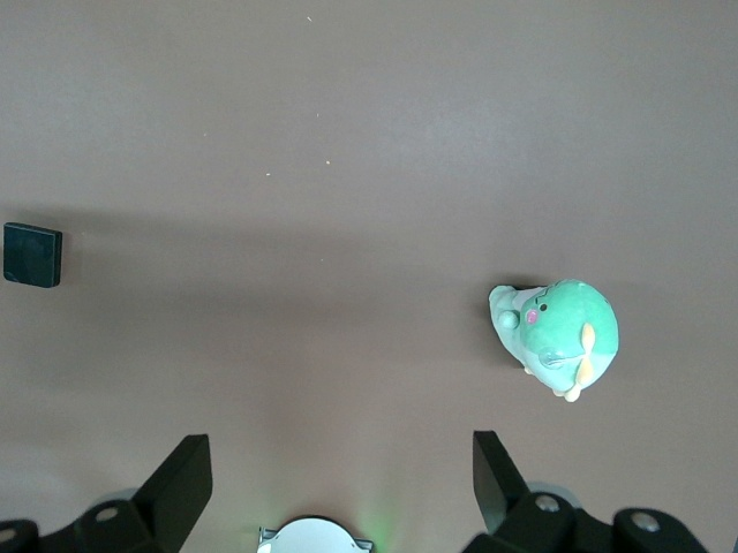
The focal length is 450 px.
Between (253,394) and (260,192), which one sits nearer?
(260,192)

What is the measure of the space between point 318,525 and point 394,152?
590 mm

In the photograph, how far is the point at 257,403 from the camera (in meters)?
0.685

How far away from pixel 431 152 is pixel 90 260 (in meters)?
0.511

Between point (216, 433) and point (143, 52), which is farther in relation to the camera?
point (216, 433)

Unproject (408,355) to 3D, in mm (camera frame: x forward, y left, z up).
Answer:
(657, -54, -113)

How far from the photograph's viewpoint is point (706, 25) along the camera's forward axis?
545mm

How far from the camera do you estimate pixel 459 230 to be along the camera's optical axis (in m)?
0.614

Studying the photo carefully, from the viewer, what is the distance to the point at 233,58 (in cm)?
57.4

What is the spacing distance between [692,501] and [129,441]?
35.25 inches

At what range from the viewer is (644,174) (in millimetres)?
587

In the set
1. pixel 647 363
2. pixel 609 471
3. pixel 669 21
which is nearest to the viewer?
pixel 669 21

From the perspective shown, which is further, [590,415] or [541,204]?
[590,415]

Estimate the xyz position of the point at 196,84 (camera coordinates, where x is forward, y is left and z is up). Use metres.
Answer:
(0.583, 0.231, 0.255)

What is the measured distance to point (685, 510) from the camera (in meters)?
0.698

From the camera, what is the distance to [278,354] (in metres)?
0.665

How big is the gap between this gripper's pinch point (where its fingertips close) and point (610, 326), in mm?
397

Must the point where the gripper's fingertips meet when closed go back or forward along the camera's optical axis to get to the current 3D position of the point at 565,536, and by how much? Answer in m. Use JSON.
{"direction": "back", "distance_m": 0.069}

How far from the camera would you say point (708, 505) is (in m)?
0.693

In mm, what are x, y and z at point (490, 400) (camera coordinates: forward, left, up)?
(668, -178, -183)

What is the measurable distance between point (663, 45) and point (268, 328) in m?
0.641

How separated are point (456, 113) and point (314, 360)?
39.8cm

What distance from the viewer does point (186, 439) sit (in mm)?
155

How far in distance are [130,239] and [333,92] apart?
353 millimetres

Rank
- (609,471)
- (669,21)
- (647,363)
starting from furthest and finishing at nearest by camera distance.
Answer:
(609,471)
(647,363)
(669,21)

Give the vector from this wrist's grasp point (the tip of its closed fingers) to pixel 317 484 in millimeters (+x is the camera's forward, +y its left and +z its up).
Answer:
(549, 76, -271)

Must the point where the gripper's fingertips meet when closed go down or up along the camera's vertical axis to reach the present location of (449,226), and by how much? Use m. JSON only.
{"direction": "up", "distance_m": 0.131}
